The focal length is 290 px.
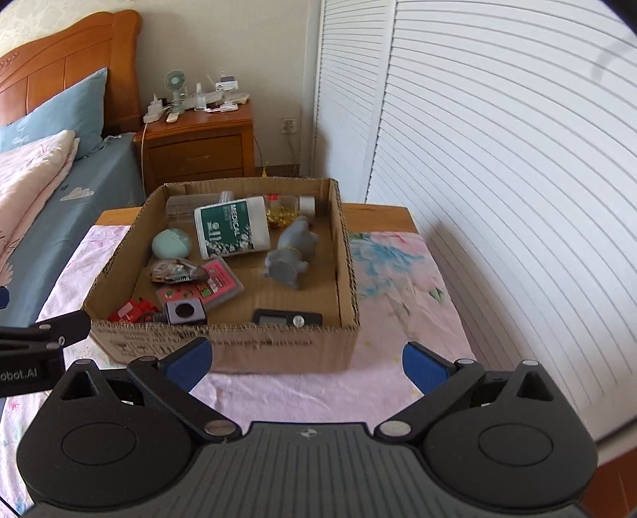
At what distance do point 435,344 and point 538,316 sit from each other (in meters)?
0.180

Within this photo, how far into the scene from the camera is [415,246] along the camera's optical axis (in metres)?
0.409

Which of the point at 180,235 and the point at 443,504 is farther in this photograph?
the point at 180,235

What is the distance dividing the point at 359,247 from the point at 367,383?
0.194m

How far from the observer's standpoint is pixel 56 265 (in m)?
0.488

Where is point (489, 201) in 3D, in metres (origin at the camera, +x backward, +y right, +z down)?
(-0.387, 0.278, -0.110)

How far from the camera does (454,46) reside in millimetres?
351

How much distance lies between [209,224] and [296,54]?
1.299m

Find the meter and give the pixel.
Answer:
(287,318)

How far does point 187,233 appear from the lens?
390mm

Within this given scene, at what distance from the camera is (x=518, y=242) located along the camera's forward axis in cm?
34.1

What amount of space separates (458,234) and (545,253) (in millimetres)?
193

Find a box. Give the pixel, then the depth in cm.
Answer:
[325,279], 33.2 cm

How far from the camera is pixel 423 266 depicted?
37.8 cm

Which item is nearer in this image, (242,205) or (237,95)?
(242,205)

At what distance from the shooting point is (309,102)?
1328mm

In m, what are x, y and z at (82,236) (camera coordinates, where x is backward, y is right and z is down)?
(-0.607, -0.590, -0.095)

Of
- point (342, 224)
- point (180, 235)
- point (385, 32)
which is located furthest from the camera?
point (385, 32)

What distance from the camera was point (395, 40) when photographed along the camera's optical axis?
19.91 inches
